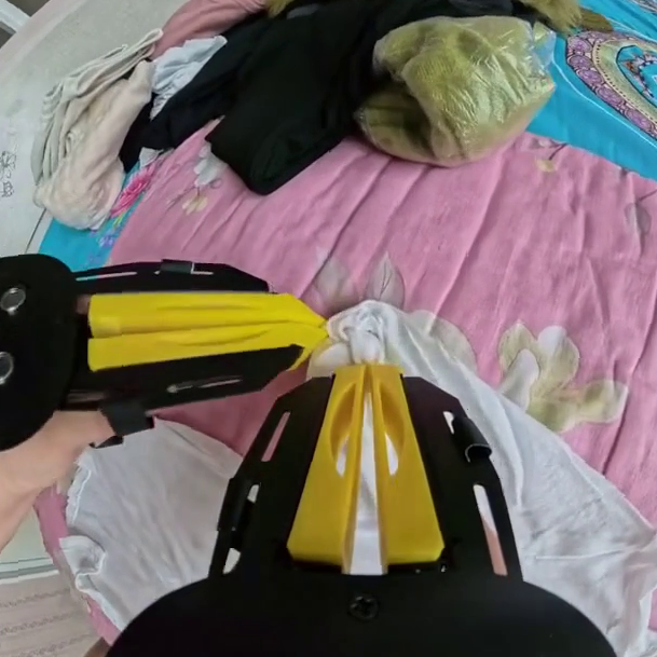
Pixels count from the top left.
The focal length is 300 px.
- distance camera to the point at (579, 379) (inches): 5.2
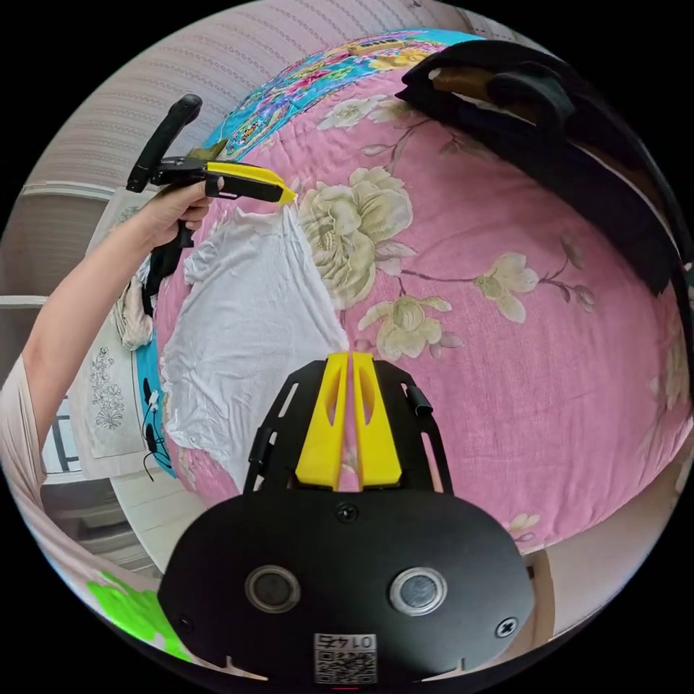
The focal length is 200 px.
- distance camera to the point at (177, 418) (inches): 16.3
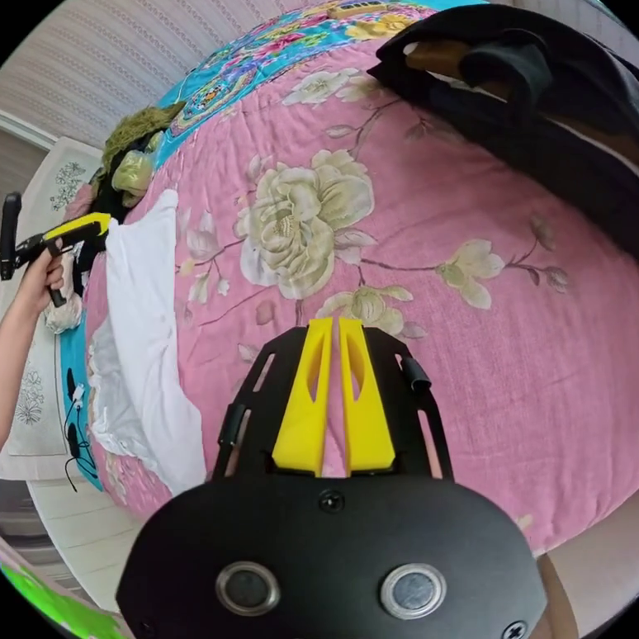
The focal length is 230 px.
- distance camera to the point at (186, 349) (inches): 11.3
